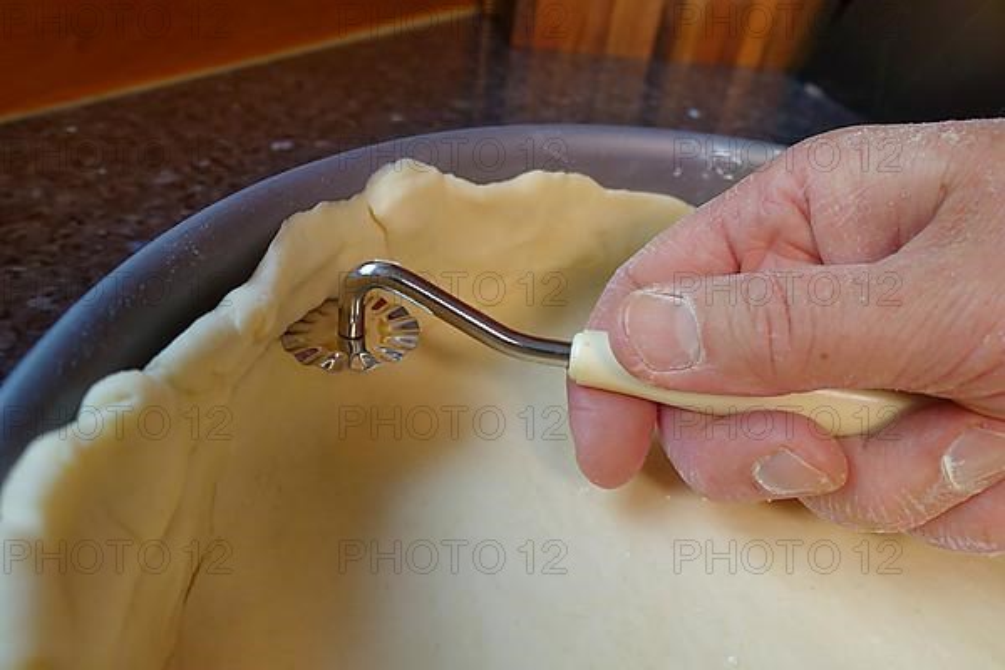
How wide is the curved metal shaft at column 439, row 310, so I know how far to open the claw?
0.5 cm.

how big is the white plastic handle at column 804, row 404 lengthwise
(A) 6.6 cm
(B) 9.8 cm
(A) 6.6 cm

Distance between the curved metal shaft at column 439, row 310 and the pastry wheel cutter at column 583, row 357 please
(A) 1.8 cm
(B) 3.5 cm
(B) 3.5 cm

